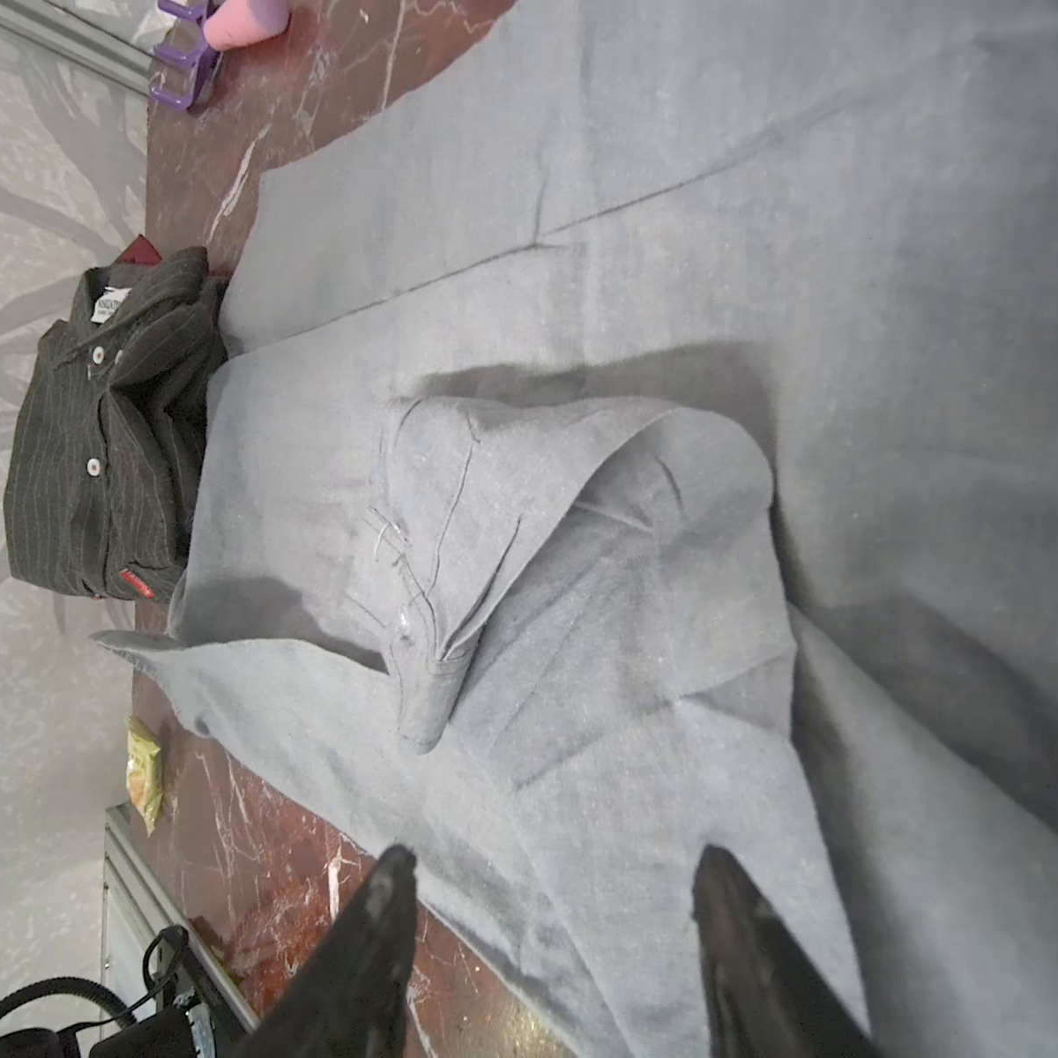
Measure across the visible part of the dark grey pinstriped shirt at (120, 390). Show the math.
Real span ≈ 22.3 cm
Opposite edges: (81, 595), (145, 267)
Span in the image = sqrt((145 - 81)^2 + (595 - 267)^2) = 334 px
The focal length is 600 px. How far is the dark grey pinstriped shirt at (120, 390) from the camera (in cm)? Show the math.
Depth = focal length * real span / span in the image = 600 * 22.3 / 334 = 40.1 cm
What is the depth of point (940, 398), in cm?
13.0
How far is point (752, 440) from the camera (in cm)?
15.1
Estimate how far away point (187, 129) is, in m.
0.50
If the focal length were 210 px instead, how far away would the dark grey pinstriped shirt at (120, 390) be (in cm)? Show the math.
Depth = focal length * real span / span in the image = 210 * 22.3 / 334 = 14.0 cm
